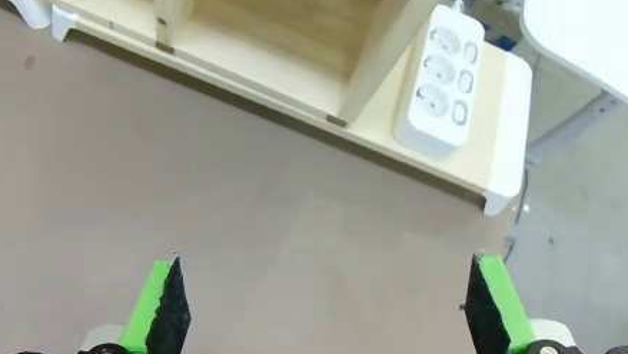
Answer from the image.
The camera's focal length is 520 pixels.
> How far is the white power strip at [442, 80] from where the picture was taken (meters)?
0.540 m.
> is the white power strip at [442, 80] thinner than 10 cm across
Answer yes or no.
Yes.
